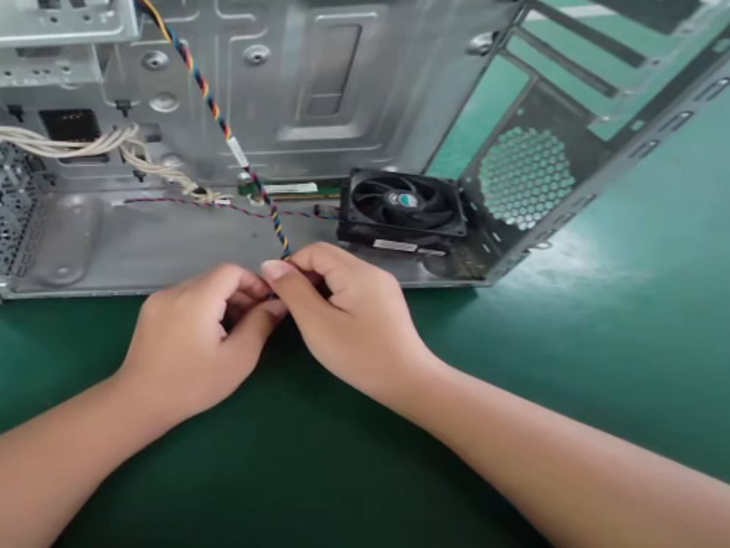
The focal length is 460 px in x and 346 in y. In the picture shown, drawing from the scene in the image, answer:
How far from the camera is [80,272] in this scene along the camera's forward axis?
1.115ft

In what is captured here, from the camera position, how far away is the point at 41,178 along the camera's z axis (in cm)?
35.3

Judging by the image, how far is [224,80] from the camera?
0.307 meters

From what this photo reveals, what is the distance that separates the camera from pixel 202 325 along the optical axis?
0.260 m

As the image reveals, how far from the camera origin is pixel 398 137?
0.425 metres

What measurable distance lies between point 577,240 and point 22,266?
0.474m

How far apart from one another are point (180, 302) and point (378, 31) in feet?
0.898

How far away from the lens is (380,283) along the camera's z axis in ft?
0.960

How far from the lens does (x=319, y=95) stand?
35.6 centimetres

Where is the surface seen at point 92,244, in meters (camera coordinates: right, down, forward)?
(-0.230, -0.028, 0.358)

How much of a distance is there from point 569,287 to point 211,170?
1.031 ft

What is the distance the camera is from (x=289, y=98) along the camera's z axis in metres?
0.348

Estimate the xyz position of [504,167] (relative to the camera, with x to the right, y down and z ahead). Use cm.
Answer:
(9.3, -10.2, 37.8)

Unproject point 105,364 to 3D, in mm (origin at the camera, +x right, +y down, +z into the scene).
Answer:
(-178, 91, 306)

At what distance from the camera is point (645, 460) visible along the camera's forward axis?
0.306 m

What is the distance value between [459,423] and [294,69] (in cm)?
30.7
